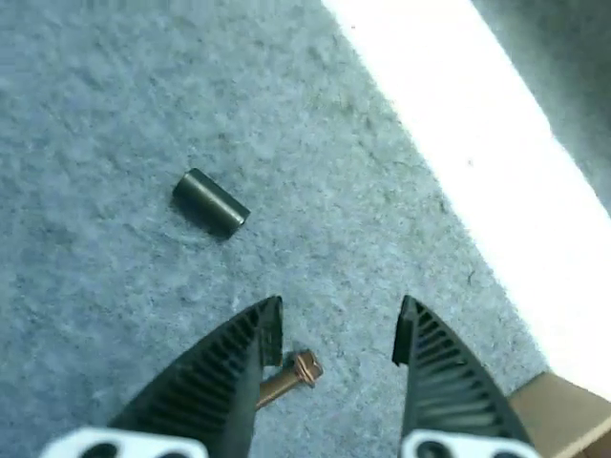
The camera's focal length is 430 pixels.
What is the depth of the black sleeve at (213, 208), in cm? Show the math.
Real size ~ 3.5 cm
Endpoints: (179, 180), (238, 228)
Size in pixels = sqrt((238 - 179)**2 + (228 - 180)**2) = 76 px
Distance from the camera = focal length * real size / size in pixels = 430 * 3.5 / 76 = 19.8 cm
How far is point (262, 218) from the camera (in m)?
0.22
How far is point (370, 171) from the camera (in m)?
0.23
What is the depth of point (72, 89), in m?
0.21
